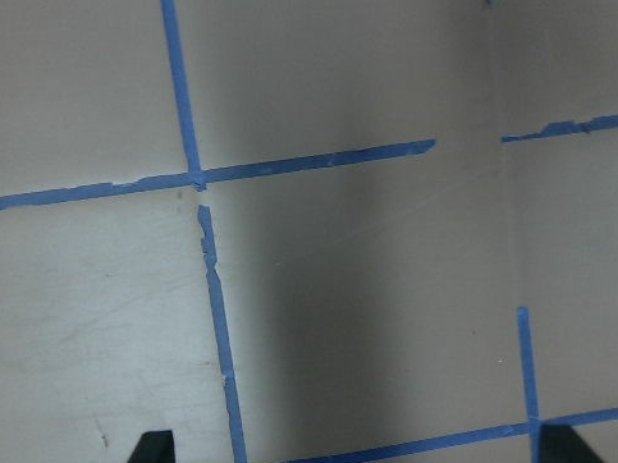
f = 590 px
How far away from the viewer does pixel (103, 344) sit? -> 18.0 inches
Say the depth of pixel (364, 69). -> 17.6 inches
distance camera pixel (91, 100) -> 17.1 inches
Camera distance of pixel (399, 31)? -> 17.6 inches
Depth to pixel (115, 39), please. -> 17.0 inches
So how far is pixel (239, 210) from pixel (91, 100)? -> 5.3 inches
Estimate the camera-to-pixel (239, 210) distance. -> 17.8 inches
